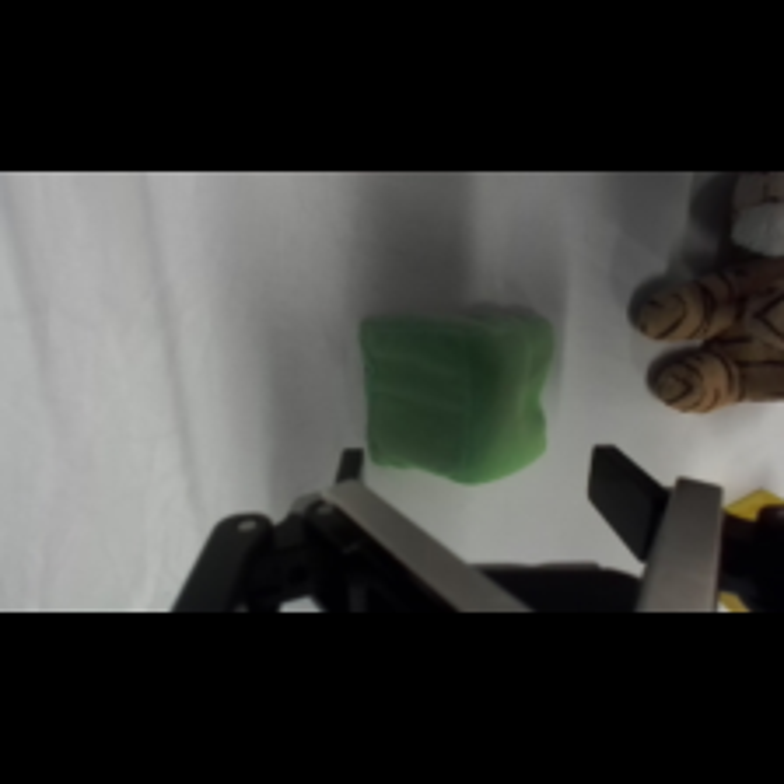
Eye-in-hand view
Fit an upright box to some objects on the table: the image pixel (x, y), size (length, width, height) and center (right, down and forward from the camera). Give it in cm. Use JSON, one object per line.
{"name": "green block", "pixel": [456, 400], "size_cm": [9.3, 7.4, 4.6], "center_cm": [3.3, 0.2, 20.5]}

